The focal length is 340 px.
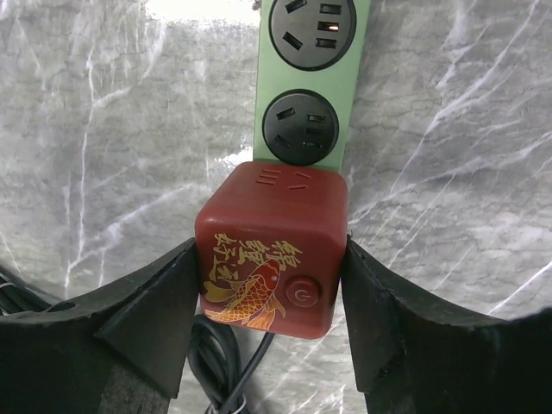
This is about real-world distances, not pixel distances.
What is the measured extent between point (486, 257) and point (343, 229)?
132 mm

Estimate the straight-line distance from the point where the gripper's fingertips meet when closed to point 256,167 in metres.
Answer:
0.039

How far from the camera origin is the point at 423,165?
188 mm

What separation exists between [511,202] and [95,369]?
207 mm

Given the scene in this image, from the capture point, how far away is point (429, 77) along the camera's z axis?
0.169 meters

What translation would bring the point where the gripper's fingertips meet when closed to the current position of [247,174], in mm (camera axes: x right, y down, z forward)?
(-11, -32, 4)

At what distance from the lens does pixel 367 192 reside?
0.661 ft

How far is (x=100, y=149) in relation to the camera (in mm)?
226

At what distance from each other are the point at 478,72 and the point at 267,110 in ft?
0.342

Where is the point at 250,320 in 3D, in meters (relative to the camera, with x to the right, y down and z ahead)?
(-0.013, 0.048, 0.140)

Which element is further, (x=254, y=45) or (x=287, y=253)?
(x=254, y=45)

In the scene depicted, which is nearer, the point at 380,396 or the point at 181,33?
the point at 380,396

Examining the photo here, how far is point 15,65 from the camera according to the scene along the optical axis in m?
0.210

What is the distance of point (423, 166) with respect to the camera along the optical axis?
18.9 cm

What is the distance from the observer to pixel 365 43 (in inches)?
6.60

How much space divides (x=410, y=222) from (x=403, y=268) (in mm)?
34

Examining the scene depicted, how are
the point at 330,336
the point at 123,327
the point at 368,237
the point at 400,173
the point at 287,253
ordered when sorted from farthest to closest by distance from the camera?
1. the point at 330,336
2. the point at 368,237
3. the point at 400,173
4. the point at 287,253
5. the point at 123,327

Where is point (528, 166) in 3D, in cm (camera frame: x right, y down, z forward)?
(13.0, -2.1, 17.8)

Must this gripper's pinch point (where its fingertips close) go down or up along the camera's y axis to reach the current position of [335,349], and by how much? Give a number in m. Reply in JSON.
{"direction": "down", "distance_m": 0.094}

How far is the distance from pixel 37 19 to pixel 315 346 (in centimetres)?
28.4

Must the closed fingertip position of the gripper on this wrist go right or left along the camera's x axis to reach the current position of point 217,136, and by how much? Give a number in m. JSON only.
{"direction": "left", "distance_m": 0.034}

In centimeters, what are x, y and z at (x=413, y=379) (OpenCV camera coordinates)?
(2.6, 3.4, 6.6)

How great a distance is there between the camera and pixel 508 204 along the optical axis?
7.41 inches

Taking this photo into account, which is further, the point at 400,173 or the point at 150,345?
the point at 400,173

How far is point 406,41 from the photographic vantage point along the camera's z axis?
0.537 ft

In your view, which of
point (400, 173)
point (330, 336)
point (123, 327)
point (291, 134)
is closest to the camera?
point (123, 327)
